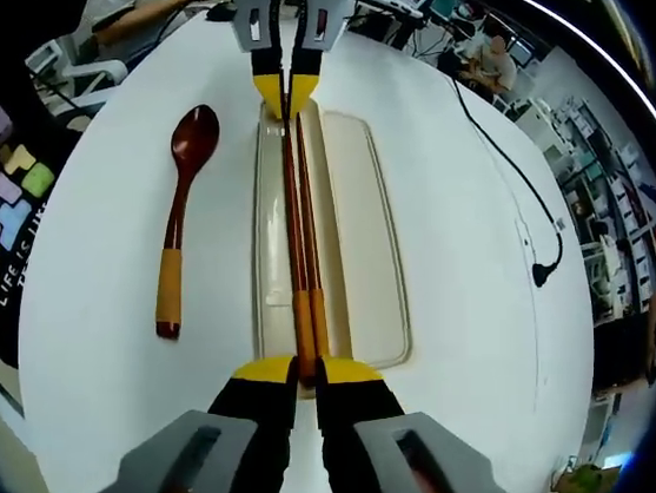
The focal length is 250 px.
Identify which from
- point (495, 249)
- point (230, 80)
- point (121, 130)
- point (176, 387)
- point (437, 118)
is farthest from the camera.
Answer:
point (437, 118)

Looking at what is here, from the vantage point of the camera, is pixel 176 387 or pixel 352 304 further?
pixel 352 304

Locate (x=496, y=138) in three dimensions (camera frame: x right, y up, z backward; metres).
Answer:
(0.380, 0.234, -0.422)

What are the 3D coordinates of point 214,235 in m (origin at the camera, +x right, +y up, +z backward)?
(-0.076, 0.008, -0.157)

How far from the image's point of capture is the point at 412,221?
0.222 metres

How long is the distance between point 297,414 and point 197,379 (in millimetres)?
66

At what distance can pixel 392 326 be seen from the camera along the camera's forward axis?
176mm

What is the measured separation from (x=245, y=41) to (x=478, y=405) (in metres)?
0.375

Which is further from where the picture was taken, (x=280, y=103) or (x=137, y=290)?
(x=280, y=103)

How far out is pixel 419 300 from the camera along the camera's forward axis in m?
0.194

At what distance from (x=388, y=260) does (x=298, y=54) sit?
176mm

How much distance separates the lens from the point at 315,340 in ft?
0.480

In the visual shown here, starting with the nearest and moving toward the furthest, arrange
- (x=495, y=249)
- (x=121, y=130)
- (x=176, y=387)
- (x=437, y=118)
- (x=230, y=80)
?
1. (x=176, y=387)
2. (x=121, y=130)
3. (x=230, y=80)
4. (x=495, y=249)
5. (x=437, y=118)

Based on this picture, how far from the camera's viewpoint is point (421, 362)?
174 mm

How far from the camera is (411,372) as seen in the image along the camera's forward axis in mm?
168

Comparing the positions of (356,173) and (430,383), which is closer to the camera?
(430,383)

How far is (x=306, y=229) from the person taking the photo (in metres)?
0.174

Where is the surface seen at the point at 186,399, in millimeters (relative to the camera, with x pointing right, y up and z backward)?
(-83, -94, -112)

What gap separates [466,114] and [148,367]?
1.972ft

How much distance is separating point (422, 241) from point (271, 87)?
0.184 metres

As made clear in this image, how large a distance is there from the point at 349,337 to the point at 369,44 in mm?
548

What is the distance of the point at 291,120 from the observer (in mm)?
211

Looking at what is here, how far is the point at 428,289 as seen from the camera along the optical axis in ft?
0.658
